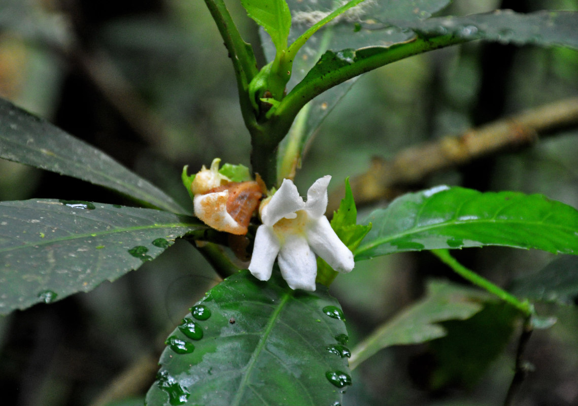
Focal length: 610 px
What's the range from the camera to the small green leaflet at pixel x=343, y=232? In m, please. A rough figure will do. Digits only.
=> 0.14
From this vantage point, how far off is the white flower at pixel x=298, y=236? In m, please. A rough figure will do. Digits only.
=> 0.13
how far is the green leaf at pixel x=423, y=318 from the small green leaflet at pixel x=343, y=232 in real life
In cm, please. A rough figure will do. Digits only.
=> 7
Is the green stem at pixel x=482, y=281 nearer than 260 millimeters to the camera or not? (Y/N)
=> Y.
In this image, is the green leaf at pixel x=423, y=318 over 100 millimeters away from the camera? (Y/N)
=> Y.
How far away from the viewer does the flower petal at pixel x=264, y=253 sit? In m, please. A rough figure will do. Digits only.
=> 0.13
